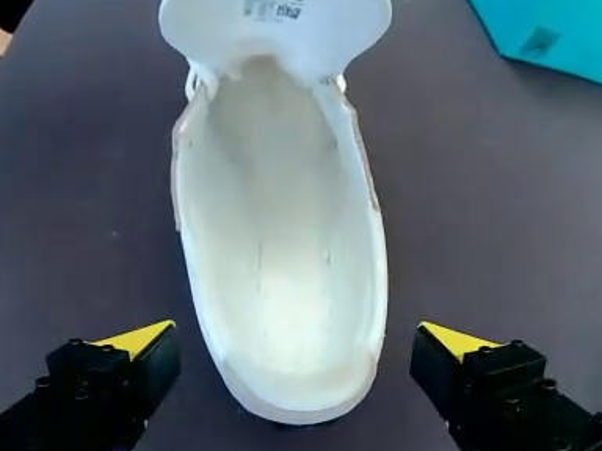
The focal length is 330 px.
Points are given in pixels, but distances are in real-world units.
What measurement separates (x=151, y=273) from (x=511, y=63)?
1.358ft

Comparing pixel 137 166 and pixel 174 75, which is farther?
pixel 174 75

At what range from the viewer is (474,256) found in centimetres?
22.7

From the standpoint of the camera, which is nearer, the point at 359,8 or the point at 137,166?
the point at 359,8

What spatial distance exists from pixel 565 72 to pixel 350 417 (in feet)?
1.510

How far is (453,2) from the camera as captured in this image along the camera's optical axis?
309 mm

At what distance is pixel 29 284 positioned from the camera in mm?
203

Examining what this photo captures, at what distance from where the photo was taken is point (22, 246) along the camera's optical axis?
0.692 feet

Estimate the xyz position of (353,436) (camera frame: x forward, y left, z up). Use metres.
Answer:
(0.191, -0.036, -0.145)

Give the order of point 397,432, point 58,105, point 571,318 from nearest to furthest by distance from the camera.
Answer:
point 397,432 < point 571,318 < point 58,105

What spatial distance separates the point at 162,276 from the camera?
0.214 meters

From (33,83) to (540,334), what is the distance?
560 millimetres

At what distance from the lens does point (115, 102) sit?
0.249m

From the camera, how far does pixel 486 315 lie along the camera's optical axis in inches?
8.50

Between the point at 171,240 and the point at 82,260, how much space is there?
7.9cm

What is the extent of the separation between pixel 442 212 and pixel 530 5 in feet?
0.804

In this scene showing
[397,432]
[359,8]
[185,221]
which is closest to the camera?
[359,8]

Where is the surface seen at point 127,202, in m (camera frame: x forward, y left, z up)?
(0.226, 0.131, 0.016)

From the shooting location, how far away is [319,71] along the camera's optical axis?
0.445 feet

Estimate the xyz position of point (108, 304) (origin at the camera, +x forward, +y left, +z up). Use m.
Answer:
(0.206, 0.138, -0.059)

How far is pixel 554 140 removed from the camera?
0.860ft

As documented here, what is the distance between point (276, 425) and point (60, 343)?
0.174 meters
